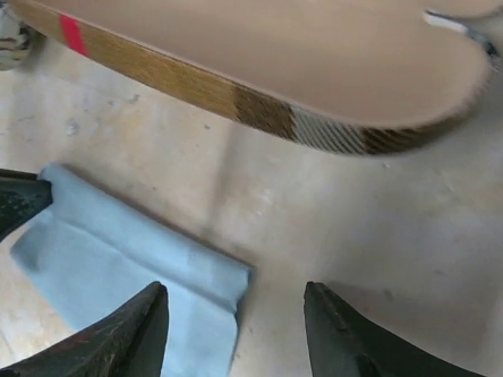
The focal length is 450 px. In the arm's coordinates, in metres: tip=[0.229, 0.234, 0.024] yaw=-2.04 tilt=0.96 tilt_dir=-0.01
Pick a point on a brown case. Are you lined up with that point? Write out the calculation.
Brown case: at (262, 34)
Spot straight below the gripper: (263, 284)
Error right in the image ~ 0.001 m
Error up in the image ~ 0.089 m
Image right, in the arm's axes = (cos(yaw), sin(yaw)) = (cos(-2.04), sin(-2.04)) = (-0.452, -0.892)
Image up, in the arm's axes = (-sin(yaw), cos(yaw)) = (0.892, -0.452)
Move = error right * image right + error up * image up = 0.001 * (-0.452, -0.892) + 0.089 * (0.892, -0.452) = (0.079, -0.041) m
Goal = tip + move = (0.229, 0.234) + (0.079, -0.041) = (0.308, 0.193) m
Distance to move = sqrt(0.079**2 + (-0.041)**2) = 0.089 m
Lined up (within 0.02 m)? 0.089 >= 0.02, so no
